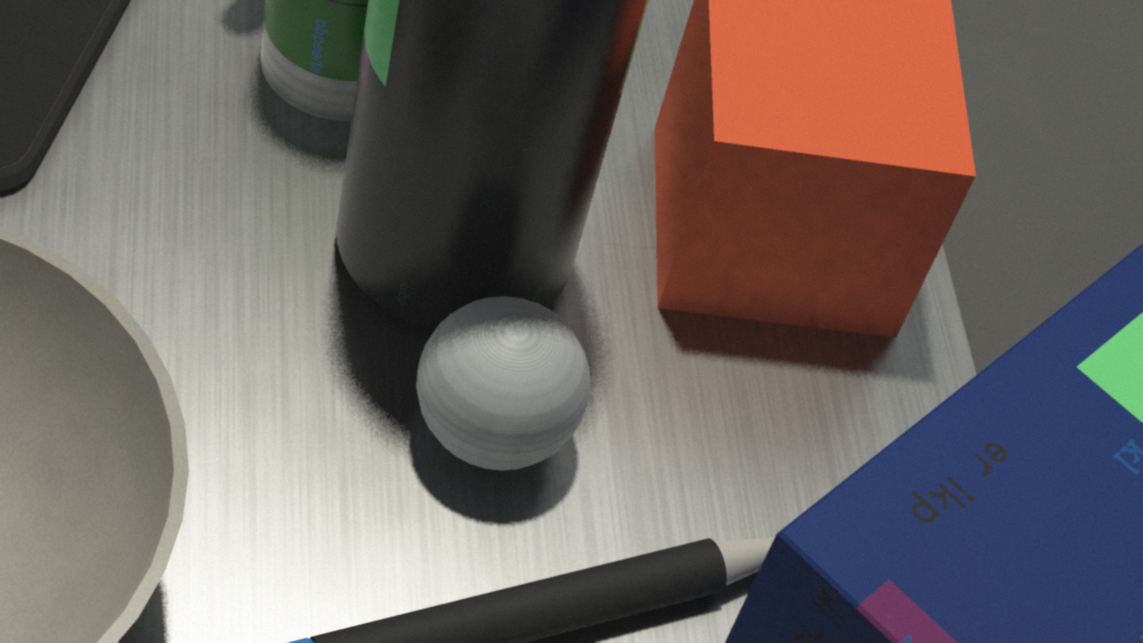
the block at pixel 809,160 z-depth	49 centimeters
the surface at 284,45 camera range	54 centimeters
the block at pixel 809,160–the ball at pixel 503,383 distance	9 centimeters
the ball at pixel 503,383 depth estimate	47 centimeters
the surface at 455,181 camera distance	47 centimeters
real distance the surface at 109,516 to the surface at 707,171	16 centimeters
